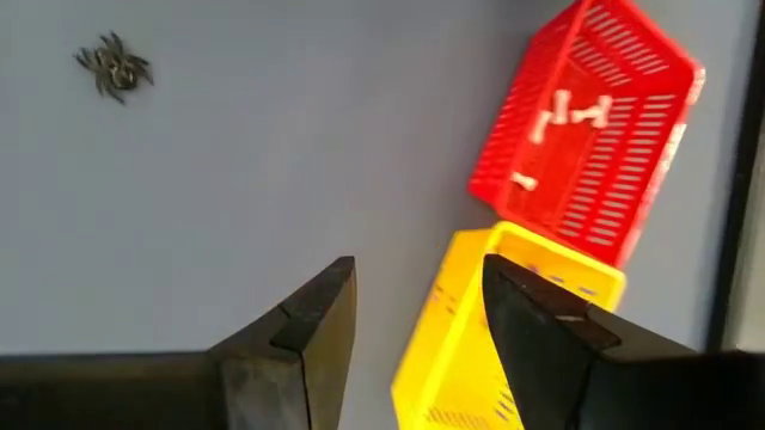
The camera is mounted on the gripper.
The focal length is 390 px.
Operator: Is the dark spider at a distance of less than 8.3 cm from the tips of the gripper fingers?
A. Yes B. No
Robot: B
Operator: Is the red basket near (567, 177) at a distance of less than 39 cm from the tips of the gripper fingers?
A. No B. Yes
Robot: B
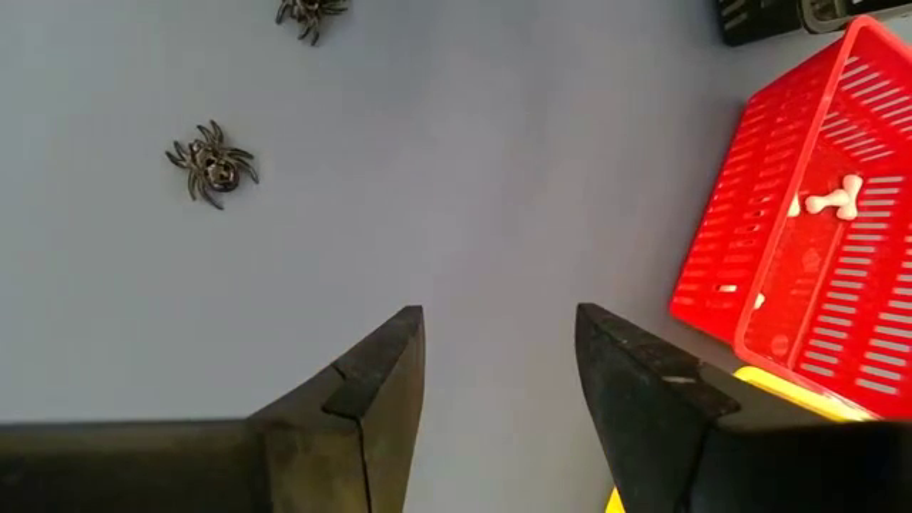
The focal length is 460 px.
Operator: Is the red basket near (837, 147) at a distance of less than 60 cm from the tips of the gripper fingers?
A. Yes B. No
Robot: A
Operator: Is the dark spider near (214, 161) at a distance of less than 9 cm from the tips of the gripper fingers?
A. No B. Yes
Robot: A
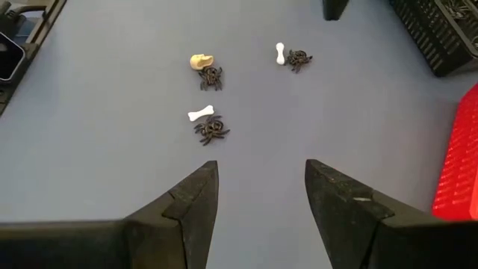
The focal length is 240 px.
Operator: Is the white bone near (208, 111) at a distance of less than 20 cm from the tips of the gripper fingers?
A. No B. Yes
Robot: B
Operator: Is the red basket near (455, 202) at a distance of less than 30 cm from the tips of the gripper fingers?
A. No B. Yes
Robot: B
